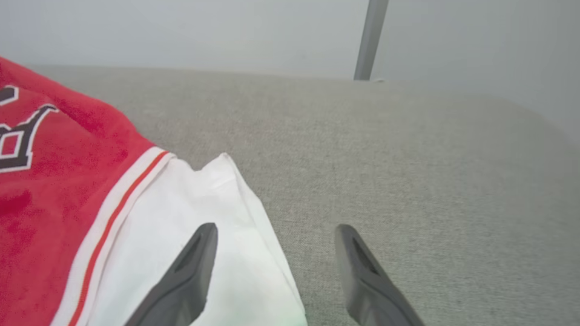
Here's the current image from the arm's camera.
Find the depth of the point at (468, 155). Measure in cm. 27.4 cm
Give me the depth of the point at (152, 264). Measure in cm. 16.3 cm
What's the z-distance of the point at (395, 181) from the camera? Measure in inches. 9.2 in
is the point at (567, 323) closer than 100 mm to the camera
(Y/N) N
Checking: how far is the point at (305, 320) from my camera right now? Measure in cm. 14.9 cm
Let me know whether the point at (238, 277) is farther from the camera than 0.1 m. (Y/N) Y
